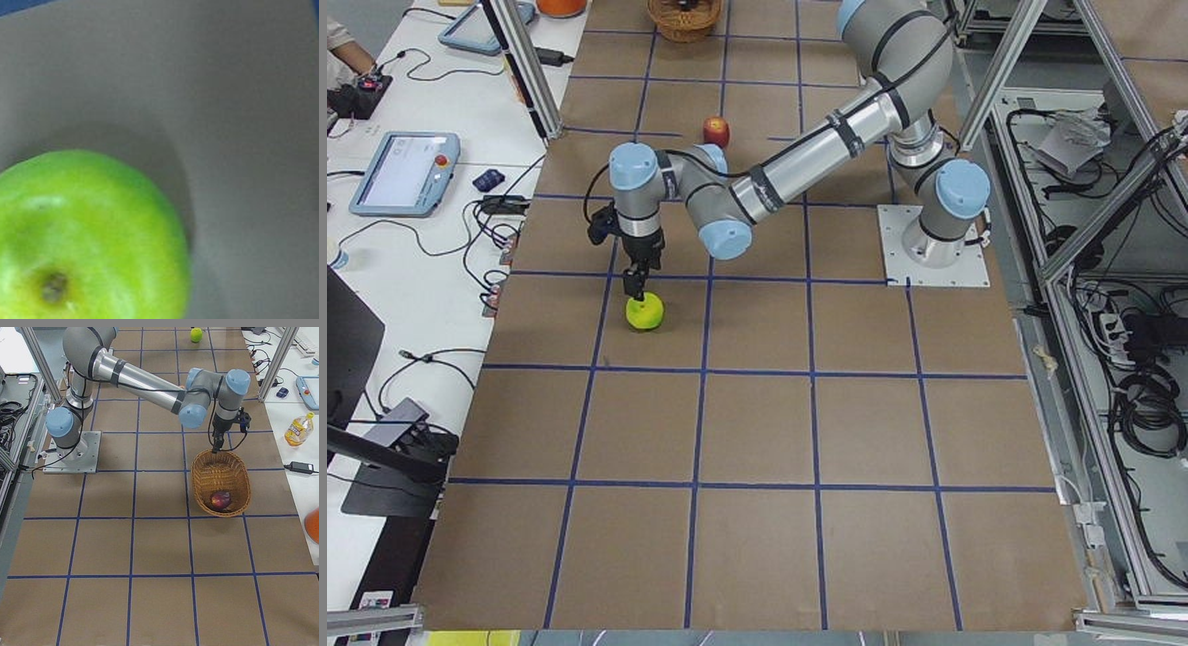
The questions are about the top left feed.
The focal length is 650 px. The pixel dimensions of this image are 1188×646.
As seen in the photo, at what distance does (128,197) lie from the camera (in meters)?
0.220

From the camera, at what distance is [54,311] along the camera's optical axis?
213 millimetres

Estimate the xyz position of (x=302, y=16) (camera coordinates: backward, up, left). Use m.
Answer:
(-0.247, 0.053, -0.053)

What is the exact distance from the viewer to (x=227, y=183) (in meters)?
0.255

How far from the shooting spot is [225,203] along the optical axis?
0.256 meters

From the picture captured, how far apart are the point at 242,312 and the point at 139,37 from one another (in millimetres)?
115

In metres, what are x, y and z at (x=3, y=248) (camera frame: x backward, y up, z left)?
(-0.214, -0.030, 0.052)

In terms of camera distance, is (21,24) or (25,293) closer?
(25,293)

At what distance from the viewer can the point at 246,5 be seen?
0.814ft

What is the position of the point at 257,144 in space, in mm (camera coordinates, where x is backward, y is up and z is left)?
(-253, 6, -37)

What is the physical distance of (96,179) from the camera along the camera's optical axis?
0.219 m

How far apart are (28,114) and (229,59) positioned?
8.1 cm

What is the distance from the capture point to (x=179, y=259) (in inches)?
8.90

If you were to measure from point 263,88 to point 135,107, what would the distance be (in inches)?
1.93

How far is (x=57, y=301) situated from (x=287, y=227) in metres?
0.096

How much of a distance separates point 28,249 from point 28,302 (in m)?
0.018

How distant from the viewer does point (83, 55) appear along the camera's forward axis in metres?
0.253

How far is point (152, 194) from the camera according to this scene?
229mm

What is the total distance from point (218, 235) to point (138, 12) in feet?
0.302

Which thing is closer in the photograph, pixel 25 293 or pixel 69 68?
pixel 25 293
